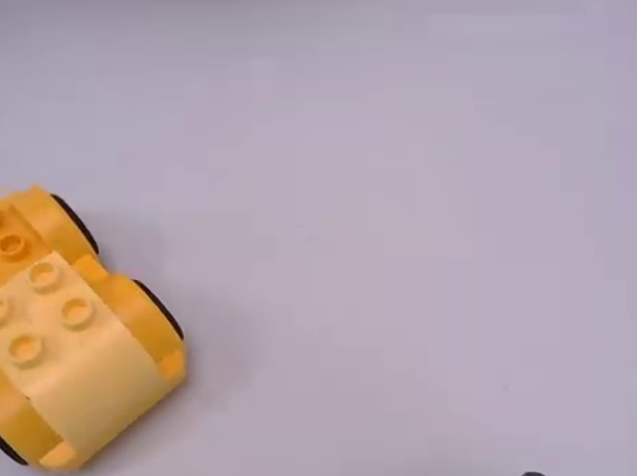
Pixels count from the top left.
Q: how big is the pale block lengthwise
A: 2.1 inches
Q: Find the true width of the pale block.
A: 1.2 inches
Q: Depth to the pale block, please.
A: 5.9 inches
